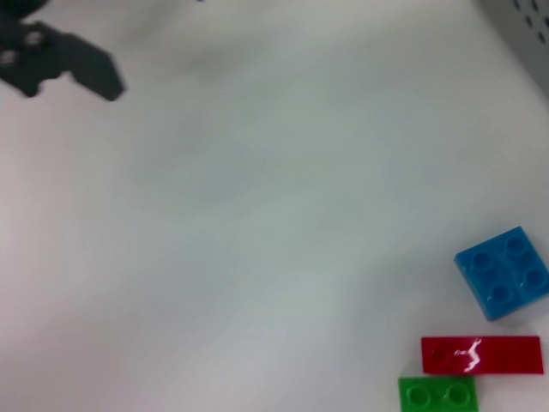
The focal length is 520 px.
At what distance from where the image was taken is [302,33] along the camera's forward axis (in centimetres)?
30.7

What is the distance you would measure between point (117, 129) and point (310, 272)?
5.78 inches

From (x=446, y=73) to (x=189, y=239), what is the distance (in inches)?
6.47

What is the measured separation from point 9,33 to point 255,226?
0.467 feet

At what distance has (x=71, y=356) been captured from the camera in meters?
0.272

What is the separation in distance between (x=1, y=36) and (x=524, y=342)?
23.4 centimetres

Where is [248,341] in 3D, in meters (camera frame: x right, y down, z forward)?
(-0.016, 0.066, 0.256)

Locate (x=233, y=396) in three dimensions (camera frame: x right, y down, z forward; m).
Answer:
(-0.022, 0.090, 0.249)

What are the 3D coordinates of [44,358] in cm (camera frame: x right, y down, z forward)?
(-12.4, 7.9, 27.5)

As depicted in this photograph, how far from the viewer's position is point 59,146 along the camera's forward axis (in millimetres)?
317

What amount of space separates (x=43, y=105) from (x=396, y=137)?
0.719 ft

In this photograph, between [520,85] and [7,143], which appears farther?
[7,143]

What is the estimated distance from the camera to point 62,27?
1.141 ft

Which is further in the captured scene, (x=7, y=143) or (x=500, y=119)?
(x=7, y=143)

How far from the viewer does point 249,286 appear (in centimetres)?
26.5

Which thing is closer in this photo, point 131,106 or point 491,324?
point 491,324

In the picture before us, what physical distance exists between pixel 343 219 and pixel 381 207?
0.020 meters

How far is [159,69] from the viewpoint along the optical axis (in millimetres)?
320

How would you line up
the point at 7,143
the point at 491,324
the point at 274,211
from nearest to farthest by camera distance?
the point at 491,324 → the point at 274,211 → the point at 7,143

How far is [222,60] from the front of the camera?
0.312 m

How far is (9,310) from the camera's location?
0.289m

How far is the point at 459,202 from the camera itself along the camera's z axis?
257 millimetres

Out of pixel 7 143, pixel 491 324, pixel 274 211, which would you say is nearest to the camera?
pixel 491 324
